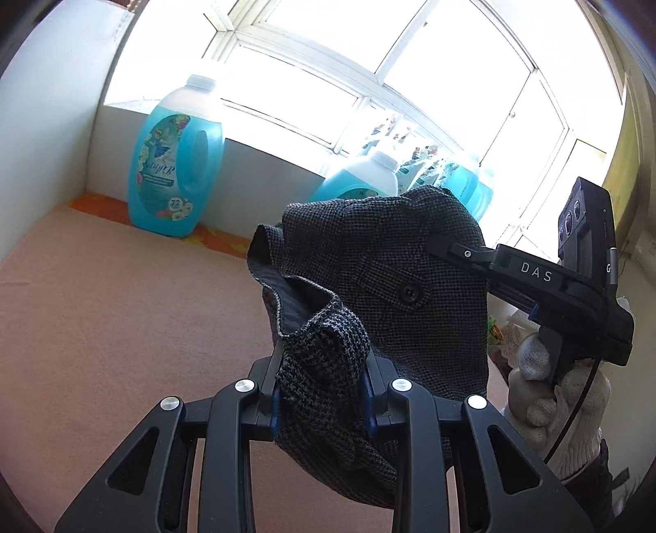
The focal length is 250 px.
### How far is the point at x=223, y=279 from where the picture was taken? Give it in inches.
Its depth is about 14.8 inches.

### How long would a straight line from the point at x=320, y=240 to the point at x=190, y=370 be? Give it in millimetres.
About 197 millimetres.

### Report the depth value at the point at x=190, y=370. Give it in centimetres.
The point at x=190, y=370 sits about 23.3 centimetres away.

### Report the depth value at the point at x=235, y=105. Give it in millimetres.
926 millimetres or so.

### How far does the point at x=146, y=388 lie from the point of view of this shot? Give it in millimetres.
186 millimetres from the camera.

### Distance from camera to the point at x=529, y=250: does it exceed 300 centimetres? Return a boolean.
False

